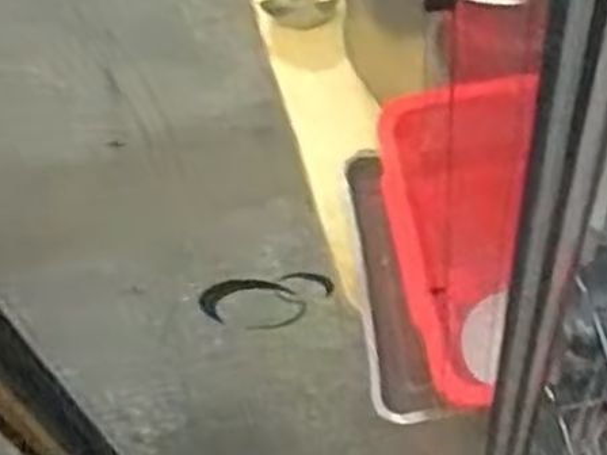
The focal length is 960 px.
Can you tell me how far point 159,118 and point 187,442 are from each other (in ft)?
2.440

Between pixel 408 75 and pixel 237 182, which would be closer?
pixel 408 75

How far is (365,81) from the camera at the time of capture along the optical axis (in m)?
1.616

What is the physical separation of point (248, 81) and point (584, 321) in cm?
114.9

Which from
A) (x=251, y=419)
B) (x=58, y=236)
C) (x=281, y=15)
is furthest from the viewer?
(x=58, y=236)

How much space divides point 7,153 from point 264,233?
595 mm

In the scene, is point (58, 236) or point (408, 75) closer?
point (408, 75)

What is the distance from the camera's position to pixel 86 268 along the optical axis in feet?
6.194

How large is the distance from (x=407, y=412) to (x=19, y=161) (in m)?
1.196

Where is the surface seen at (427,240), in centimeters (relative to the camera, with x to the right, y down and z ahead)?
(16.1, 1.6, 124.9)

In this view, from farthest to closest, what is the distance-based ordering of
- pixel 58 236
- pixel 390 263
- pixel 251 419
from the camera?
pixel 58 236 → pixel 251 419 → pixel 390 263

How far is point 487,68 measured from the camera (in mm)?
1380

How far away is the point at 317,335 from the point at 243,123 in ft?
1.773

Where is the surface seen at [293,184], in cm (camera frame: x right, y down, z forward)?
(-1.8, -8.4, 194.7)

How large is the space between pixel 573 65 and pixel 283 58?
1.062m

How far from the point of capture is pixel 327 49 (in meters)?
1.590

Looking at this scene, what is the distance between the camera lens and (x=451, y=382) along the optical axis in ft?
3.614

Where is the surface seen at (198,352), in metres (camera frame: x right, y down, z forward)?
(-0.189, 0.230, 1.796)

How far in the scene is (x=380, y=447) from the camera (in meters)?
1.642

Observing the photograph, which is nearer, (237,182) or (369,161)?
(369,161)

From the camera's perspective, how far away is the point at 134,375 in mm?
1784

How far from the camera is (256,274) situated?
72.80 inches

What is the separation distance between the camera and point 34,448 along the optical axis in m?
1.070
